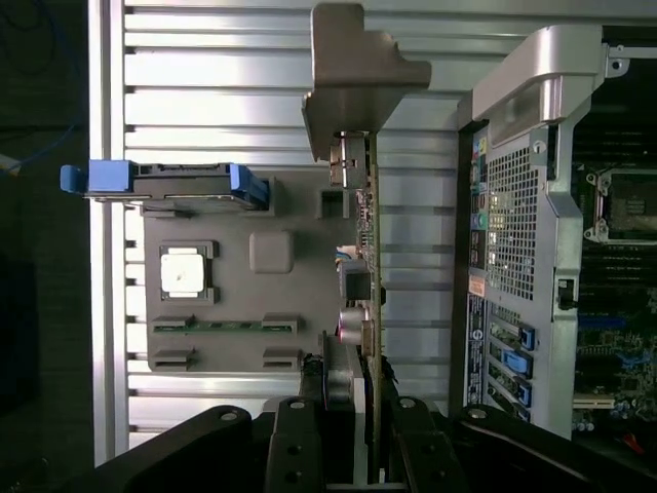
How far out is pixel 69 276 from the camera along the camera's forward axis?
4.348 ft

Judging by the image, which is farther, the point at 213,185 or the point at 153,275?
the point at 153,275

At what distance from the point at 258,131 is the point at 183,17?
0.463 feet

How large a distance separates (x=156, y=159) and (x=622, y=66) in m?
0.40

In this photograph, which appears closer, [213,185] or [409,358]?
[213,185]

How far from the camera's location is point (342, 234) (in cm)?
41.8

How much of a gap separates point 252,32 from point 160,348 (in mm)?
341

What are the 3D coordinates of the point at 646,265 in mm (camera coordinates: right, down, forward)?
(322, 14, 403)

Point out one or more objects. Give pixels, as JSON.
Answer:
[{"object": "silvery end bracket", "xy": [360, 71]}, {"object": "gpu", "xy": [369, 236]}]

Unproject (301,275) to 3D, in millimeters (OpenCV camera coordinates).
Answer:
(-27, 25, 420)

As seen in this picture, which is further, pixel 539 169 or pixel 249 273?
pixel 249 273

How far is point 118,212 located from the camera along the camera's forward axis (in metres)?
0.42

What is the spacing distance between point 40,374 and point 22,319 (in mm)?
193

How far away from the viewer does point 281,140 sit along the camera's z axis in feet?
1.37

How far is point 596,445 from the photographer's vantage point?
396mm

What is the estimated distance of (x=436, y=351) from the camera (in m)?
0.43

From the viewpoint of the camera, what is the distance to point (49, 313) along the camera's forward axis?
1.33m

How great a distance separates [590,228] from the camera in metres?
0.40
